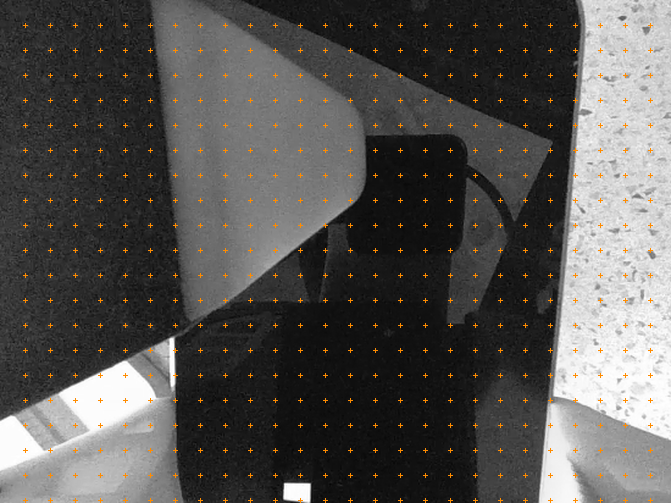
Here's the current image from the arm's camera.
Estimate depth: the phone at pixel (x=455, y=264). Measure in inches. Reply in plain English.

The phone at pixel (x=455, y=264) sits 3.3 inches from the camera.

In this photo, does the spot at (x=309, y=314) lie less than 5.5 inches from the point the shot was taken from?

yes

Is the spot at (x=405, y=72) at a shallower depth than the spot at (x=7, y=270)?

no

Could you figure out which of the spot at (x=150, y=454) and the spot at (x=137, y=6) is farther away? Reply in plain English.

Ranking the spot at (x=150, y=454) and the spot at (x=137, y=6) by depth, the farther comes out as the spot at (x=150, y=454).

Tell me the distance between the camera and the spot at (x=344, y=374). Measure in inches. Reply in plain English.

The distance from the camera to the spot at (x=344, y=374) is 3.4 inches.

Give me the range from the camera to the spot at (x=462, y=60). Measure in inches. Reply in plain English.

The depth of the spot at (x=462, y=60) is 3.1 inches.

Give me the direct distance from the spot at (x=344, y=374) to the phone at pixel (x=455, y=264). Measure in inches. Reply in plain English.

The Euclidean distance from the spot at (x=344, y=374) to the phone at pixel (x=455, y=264) measures 1.1 inches.

